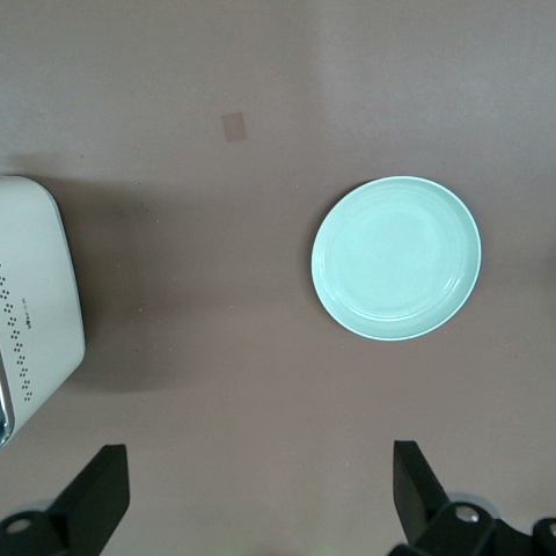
Q1. End effector frame, image vertical: up or down toward the plate at (397, 248)?
A1. up

Q2. Is the plate at (397, 248) leftward or rightward of the gripper?
A2. right

Q3. Is the toaster leftwards compared to the claw? Answer yes or no.
A3. Yes.

